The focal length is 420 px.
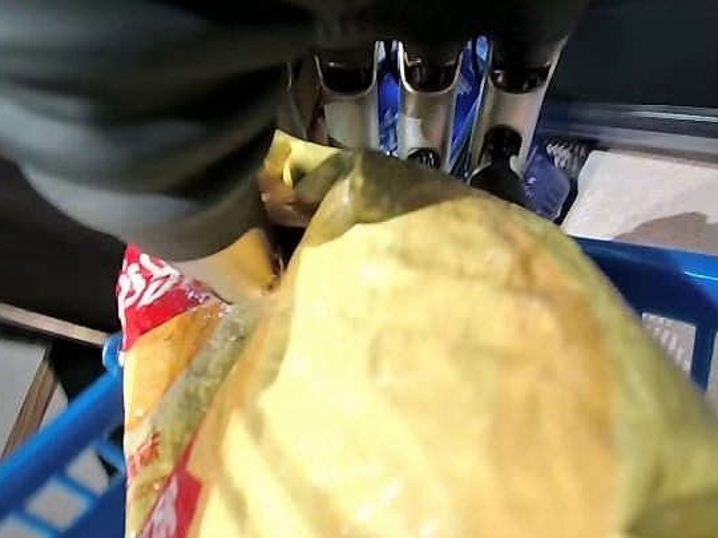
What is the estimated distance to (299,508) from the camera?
2.33 inches

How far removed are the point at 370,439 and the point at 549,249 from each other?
1.64 inches

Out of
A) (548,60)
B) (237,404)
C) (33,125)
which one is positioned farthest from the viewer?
(548,60)

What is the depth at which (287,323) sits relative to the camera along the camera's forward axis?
7.5 cm

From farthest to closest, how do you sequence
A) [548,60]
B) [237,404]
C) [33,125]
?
1. [548,60]
2. [237,404]
3. [33,125]

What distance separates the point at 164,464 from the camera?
0.080 m

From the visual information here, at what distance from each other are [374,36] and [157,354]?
8.5 cm

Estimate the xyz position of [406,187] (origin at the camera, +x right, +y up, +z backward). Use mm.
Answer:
(9, 16, -81)

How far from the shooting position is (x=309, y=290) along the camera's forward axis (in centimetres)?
7.7

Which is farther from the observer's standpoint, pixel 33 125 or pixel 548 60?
pixel 548 60

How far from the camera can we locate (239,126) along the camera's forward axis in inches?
2.17

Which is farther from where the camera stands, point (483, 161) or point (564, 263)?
point (483, 161)

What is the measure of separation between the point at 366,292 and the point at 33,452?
170 mm

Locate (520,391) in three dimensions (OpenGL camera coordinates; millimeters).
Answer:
(24, -18, -61)

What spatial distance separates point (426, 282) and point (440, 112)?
8.4cm

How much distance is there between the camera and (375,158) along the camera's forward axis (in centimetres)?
8.8

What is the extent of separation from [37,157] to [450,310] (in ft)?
0.199

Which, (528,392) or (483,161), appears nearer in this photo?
(528,392)

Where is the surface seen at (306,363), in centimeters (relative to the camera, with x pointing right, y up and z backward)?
(-0.9, -1.6, -7.1)

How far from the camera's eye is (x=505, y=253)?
0.229 feet

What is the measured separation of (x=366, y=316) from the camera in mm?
73

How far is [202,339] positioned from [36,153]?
5.9cm

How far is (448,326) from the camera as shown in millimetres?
68
